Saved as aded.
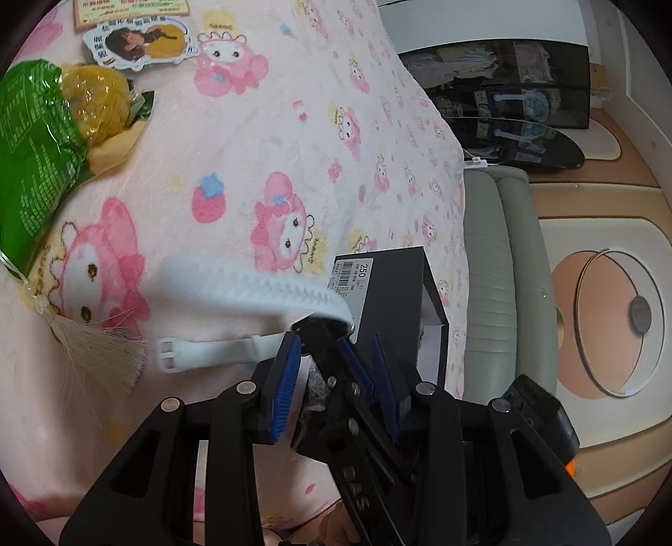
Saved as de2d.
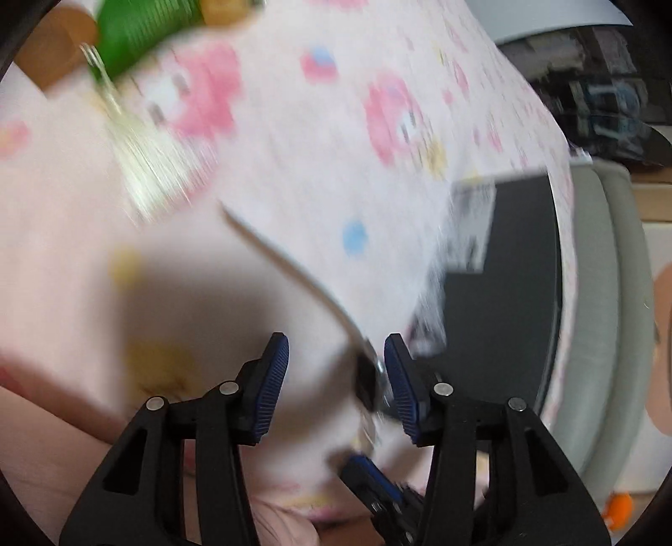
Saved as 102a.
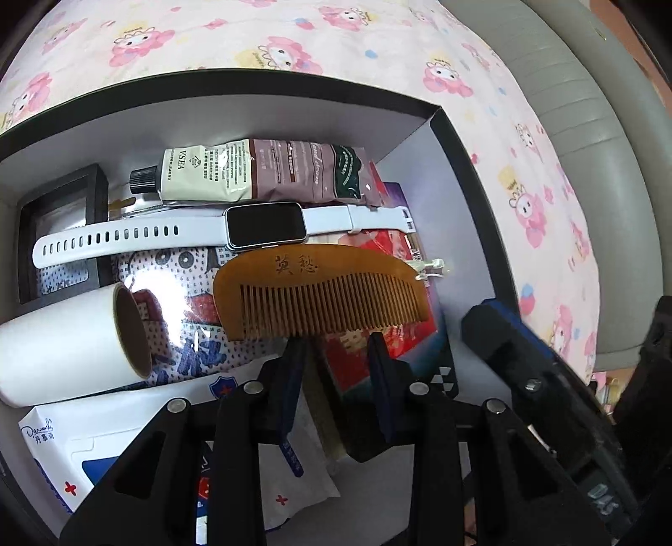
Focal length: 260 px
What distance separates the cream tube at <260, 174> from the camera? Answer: Maybe 12.2 centimetres.
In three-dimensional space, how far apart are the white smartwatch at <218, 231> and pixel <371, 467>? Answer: Looks like 18.2 centimetres.
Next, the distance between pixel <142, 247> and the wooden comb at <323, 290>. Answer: Straight line: 9.3 centimetres.
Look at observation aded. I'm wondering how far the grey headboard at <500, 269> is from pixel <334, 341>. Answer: I'd say 109.1 centimetres.
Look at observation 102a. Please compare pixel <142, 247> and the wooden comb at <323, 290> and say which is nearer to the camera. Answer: Pixel <142, 247> is the nearer one.
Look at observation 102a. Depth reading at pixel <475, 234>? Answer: Roughly 14.9 centimetres from the viewpoint.
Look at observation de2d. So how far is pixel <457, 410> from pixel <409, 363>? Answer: Around 3.1 centimetres.
